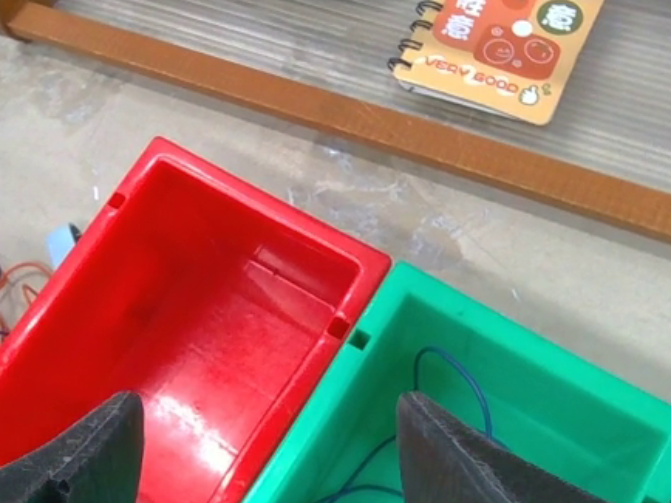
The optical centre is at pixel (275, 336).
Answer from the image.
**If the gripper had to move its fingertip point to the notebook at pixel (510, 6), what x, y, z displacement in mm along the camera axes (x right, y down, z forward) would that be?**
(121, -181, 188)

